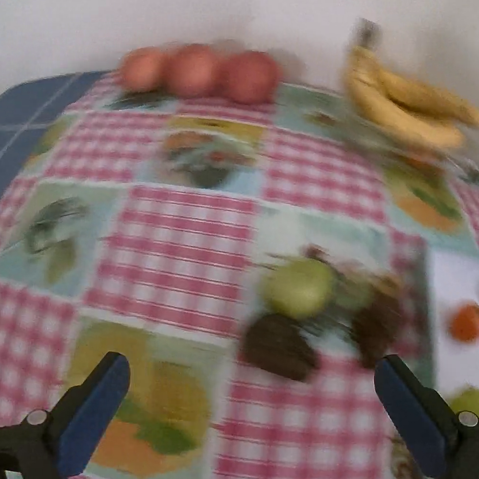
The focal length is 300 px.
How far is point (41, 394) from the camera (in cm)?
16.5
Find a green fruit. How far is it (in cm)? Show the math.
Pixel: (299, 288)
Opposite edges: (269, 275), (330, 299)
Apparent size = √((330 - 269)² + (299 - 275)²) = 66 px
True size ≈ 4.6 cm
Distance = focal length × true size / apparent size = 300 × 4.6 / 66 = 20.9 cm
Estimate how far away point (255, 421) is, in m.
0.18
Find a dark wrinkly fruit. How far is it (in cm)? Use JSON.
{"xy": [275, 345], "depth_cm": 17.5}
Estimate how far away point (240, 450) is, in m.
0.17
